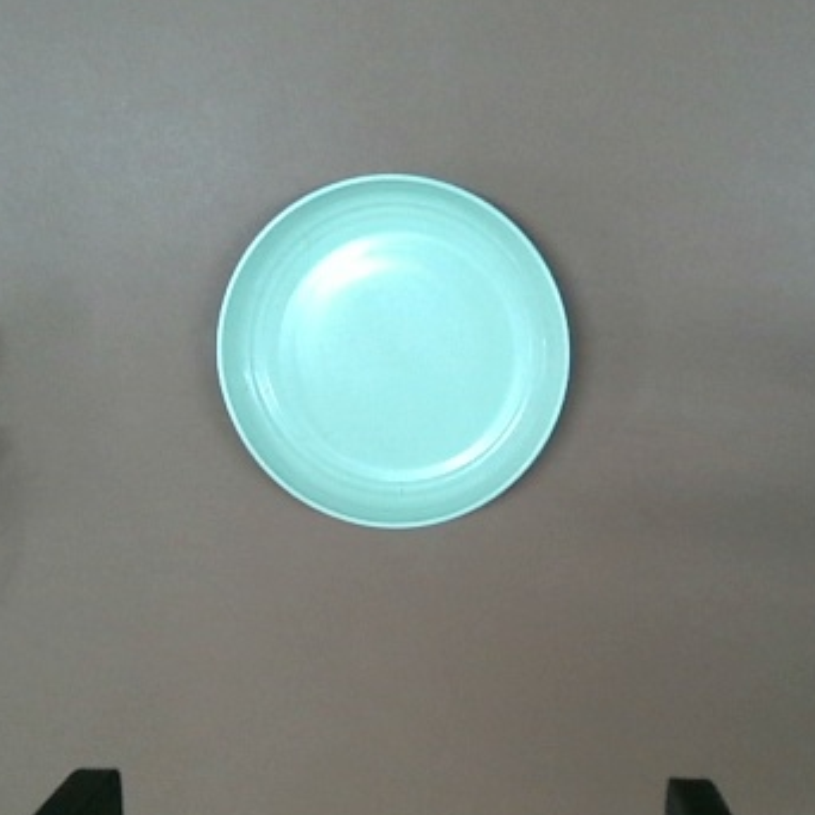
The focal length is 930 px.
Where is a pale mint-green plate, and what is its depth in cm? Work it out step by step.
Position in the image: (394, 320)
Opposite edges: (268, 226), (518, 476)
Span in pixels = sqrt((518 - 268)**2 + (476 - 226)**2) = 354 px
Real span ~ 19.7 cm
Depth = focal length * real span / span in pixels = 930 * 19.7 / 354 = 51.8 cm
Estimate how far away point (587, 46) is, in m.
0.499
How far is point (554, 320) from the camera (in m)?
0.512
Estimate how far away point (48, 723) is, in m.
0.611
